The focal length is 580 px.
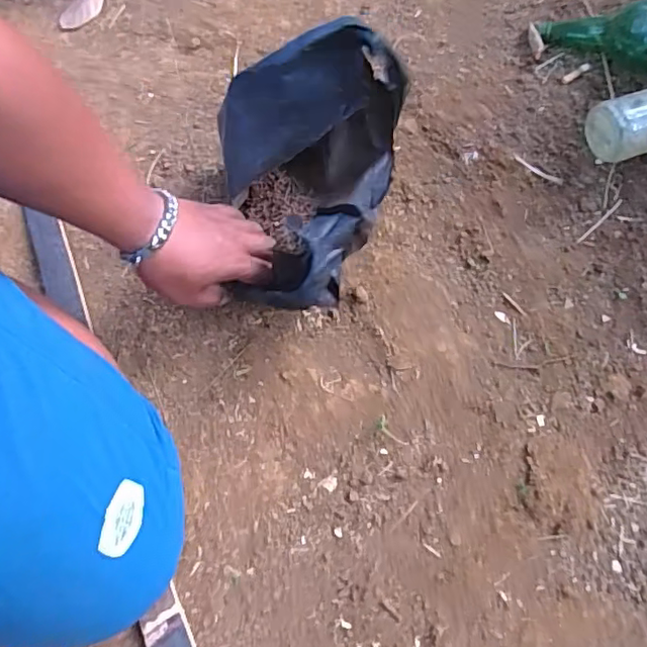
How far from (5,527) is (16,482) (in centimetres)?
2.4

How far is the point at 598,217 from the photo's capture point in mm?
570

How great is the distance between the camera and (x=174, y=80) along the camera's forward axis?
2.346 feet

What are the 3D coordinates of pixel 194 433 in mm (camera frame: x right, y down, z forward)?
(-120, 100, 569)

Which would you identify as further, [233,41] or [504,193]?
[233,41]

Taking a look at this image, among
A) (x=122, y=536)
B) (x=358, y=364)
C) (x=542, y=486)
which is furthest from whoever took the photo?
(x=358, y=364)

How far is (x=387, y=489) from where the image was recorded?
0.532 m

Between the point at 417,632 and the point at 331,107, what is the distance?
45.4cm

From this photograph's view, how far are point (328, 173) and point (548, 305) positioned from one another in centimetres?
26.3

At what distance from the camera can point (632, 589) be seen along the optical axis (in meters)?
0.491

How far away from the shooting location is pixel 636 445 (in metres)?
0.519

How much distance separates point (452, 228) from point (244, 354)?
25.3cm

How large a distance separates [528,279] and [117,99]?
1.792 ft

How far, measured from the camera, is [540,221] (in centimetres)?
58.0

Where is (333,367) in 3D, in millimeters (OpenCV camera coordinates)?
(10, 40, 572)

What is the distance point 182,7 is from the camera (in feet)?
2.448

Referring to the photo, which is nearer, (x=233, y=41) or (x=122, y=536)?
(x=122, y=536)

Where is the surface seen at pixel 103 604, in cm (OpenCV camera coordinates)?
(-14.5, 18.3, 42.1)

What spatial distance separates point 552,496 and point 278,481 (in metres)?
0.241

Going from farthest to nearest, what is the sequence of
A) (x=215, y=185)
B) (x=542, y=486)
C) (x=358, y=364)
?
1. (x=215, y=185)
2. (x=358, y=364)
3. (x=542, y=486)

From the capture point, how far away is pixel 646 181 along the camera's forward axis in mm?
568

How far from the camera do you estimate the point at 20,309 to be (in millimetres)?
401
